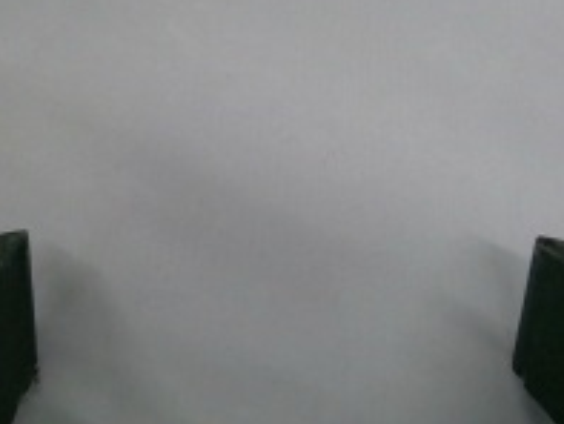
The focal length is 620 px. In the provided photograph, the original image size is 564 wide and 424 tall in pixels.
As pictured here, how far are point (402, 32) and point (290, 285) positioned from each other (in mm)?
69

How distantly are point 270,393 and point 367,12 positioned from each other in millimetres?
93

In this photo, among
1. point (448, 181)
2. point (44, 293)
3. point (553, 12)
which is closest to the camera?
point (44, 293)

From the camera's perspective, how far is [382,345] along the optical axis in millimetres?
117

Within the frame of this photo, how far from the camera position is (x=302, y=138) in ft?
0.44

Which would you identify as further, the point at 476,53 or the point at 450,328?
the point at 476,53

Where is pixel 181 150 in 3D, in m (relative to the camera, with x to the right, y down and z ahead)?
(-0.021, -0.013, 0.130)

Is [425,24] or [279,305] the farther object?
[425,24]

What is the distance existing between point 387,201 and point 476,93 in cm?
3.6

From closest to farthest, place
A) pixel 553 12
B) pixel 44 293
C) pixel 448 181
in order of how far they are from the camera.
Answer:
pixel 44 293, pixel 448 181, pixel 553 12

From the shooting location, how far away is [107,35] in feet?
0.46

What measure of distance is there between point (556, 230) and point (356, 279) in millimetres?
38

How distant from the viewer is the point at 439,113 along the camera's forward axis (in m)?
0.14

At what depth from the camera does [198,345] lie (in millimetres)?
112

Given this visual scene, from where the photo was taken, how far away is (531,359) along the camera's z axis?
0.09 m

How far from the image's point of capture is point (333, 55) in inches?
5.73

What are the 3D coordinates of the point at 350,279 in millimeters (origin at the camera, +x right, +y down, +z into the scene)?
(13, 13, 121)

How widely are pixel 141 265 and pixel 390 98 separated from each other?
0.218ft

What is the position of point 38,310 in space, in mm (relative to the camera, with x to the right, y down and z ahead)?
(-39, 16, 97)

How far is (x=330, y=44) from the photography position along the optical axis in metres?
0.15

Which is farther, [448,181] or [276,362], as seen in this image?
[448,181]

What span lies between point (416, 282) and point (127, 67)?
0.254ft

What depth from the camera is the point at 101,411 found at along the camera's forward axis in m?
0.10
